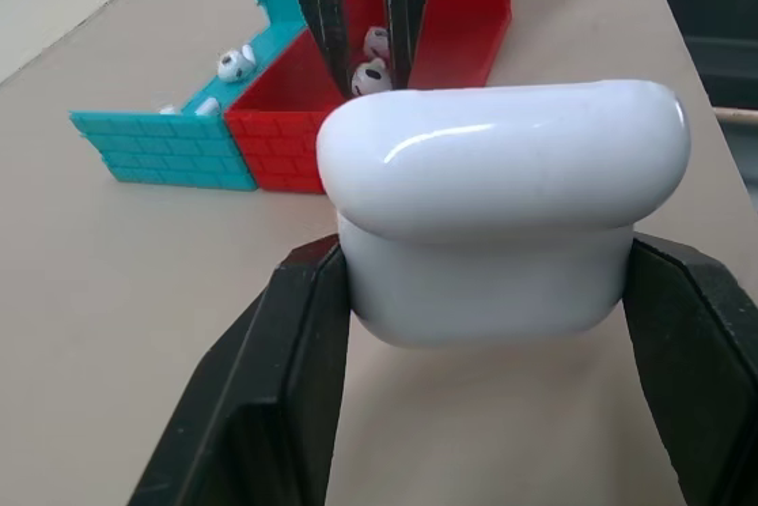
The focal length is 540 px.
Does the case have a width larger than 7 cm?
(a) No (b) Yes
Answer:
a
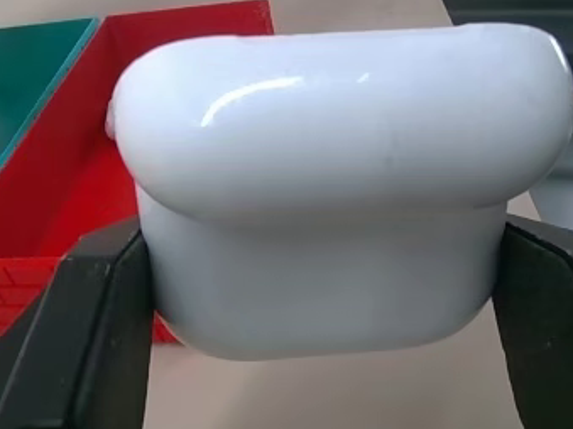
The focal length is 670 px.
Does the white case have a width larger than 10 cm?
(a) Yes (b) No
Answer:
b
